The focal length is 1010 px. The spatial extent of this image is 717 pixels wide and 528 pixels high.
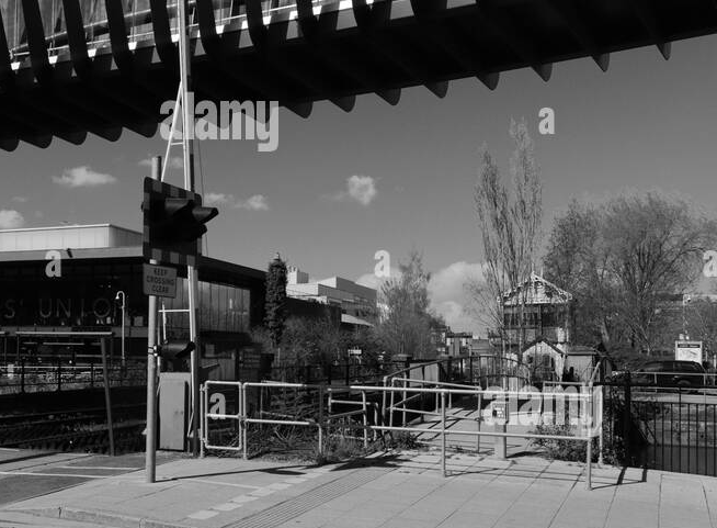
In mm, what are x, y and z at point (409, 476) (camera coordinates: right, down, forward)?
(653, 2884, 14398)

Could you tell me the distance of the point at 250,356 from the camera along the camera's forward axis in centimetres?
2789

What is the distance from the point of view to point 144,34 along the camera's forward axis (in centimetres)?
1920

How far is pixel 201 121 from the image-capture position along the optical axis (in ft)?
62.0

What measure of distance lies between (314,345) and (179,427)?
40.2m

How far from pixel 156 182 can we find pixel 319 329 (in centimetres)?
4916

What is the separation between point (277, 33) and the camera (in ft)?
58.4

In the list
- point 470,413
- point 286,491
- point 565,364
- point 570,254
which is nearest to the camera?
point 286,491

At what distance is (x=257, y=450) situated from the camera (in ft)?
52.9

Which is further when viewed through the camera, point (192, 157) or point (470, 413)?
point (470, 413)

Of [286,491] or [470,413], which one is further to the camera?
[470,413]

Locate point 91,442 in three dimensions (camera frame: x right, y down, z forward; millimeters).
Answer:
(-5159, 3458, 19439)

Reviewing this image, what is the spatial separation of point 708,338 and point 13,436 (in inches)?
2763

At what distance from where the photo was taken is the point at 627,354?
39.5 meters

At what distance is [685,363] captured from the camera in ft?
143

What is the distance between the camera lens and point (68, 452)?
1737 centimetres

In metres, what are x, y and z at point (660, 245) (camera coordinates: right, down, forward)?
(13.05, -0.92, 46.74)

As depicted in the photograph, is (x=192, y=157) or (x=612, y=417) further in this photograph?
(x=612, y=417)

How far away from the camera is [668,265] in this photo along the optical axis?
4723 centimetres

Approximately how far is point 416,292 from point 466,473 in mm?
53431

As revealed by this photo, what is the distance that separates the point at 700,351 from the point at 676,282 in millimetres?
33347

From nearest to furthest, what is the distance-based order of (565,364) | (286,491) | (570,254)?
1. (286,491)
2. (565,364)
3. (570,254)

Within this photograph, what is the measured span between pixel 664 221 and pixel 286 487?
38.5 m
